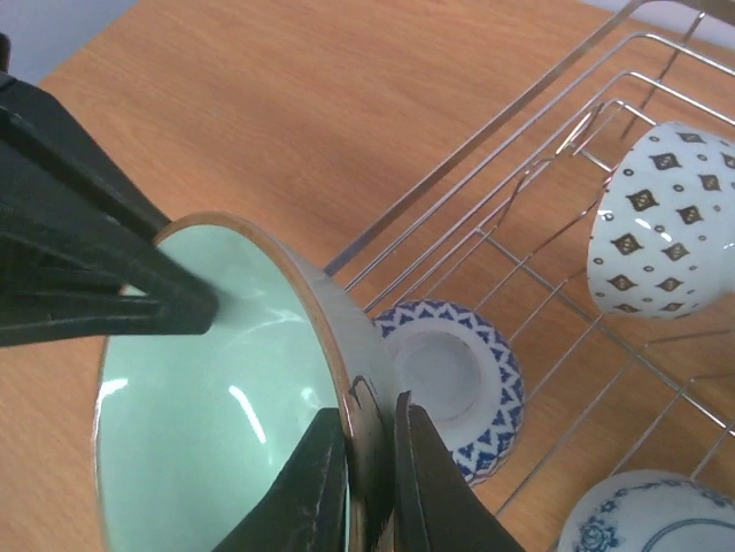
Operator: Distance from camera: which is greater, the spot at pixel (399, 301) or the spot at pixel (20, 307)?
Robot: the spot at pixel (399, 301)
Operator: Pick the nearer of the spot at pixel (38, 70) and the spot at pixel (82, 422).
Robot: the spot at pixel (82, 422)
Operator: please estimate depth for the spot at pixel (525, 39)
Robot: 43.7 centimetres
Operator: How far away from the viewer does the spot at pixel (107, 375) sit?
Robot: 15.3 centimetres
